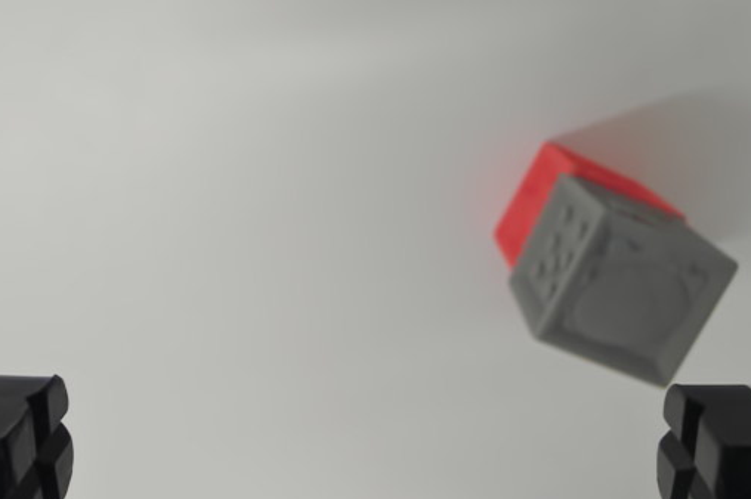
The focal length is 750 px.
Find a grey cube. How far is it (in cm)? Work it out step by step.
Position in the image: (617, 282)
Opposite edges: (527, 243), (706, 321)
Size in pixels = sqrt((706 - 527)^2 + (321 - 243)^2) = 195 px
Physical size ≈ 7.4 cm
Depth = focal length * physical size / size in pixels = 750 * 7.4 / 195 = 28.5 cm
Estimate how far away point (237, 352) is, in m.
0.387
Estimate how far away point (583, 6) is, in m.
0.342
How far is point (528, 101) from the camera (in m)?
0.353
